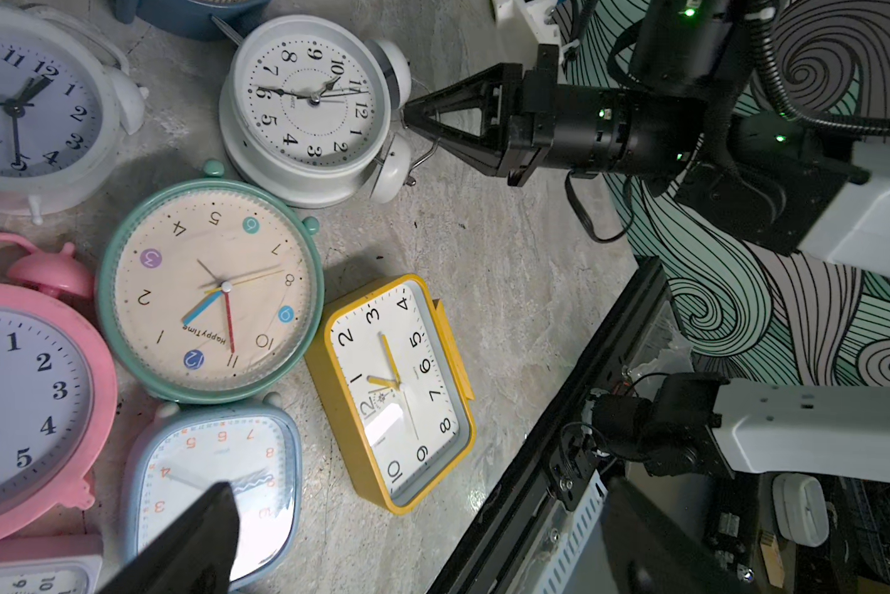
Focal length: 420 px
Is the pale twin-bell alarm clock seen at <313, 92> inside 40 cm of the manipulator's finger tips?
Yep
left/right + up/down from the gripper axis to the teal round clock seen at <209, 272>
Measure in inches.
Left: 5.0 in, down: 1.5 in
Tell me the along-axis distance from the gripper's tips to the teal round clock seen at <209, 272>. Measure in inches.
6.4 in
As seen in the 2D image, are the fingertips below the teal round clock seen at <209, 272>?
Yep
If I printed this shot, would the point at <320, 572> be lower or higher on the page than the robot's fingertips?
Lower
